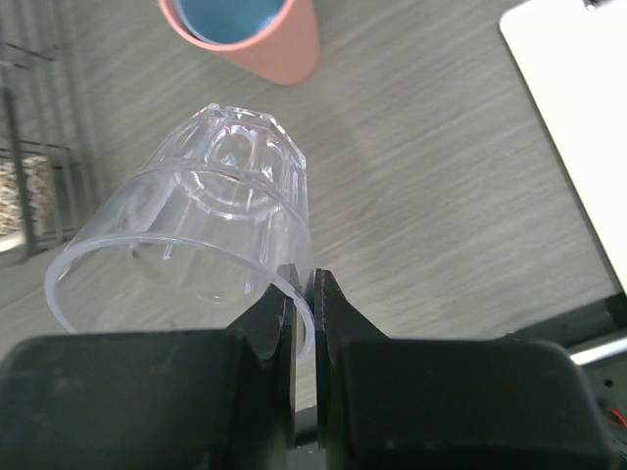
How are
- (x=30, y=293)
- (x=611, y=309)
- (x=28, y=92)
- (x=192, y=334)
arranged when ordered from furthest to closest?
(x=30, y=293) > (x=28, y=92) > (x=611, y=309) > (x=192, y=334)

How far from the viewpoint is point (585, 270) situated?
1.007ft

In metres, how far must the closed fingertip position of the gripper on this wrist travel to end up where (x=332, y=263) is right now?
0.199

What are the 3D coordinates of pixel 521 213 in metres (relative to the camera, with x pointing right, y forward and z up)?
(0.169, 0.311, 0.017)

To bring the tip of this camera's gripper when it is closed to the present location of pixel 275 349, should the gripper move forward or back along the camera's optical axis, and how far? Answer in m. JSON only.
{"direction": "back", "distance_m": 0.075}

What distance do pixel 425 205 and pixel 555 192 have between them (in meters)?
0.102

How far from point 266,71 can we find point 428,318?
0.794 ft

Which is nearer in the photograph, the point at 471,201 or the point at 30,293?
the point at 471,201

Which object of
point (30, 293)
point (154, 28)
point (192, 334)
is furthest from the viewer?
point (30, 293)

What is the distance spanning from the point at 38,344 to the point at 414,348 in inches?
1.31

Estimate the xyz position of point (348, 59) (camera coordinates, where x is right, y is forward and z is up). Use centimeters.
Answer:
(2.8, 32.4, 14.9)

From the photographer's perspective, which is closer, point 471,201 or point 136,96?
point 471,201

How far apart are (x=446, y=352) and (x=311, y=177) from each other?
315 mm

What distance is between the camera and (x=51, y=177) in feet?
1.086

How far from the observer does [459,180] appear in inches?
12.51

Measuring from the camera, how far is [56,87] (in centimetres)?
38.3

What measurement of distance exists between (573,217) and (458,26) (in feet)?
0.586

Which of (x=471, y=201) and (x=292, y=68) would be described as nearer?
(x=292, y=68)

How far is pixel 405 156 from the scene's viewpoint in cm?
32.4

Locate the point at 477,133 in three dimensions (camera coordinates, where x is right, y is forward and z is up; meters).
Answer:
(0.133, 0.311, 0.082)

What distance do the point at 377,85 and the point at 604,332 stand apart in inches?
11.02

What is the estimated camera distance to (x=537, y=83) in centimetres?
29.6

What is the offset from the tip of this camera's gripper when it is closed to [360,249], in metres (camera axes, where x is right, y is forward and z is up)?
(0.043, 0.191, 0.005)

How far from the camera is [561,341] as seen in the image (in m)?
0.321

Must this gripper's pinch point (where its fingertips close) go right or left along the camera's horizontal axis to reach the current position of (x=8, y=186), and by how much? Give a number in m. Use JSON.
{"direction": "left", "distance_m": 0.232}

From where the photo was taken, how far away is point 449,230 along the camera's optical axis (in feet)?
1.063

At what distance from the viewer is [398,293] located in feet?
1.110
